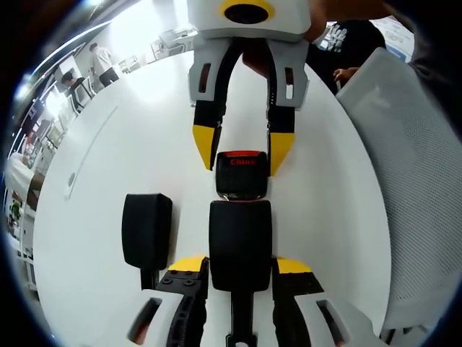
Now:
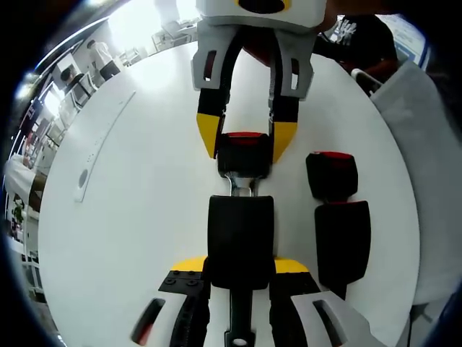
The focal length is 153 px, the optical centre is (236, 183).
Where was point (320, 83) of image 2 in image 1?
hidden
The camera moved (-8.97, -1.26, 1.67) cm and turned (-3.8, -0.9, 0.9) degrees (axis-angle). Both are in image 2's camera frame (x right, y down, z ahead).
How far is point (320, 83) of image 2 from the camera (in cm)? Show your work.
Match in image 1: hidden, so can't triangulate
Estimated depth: about 21.0 cm
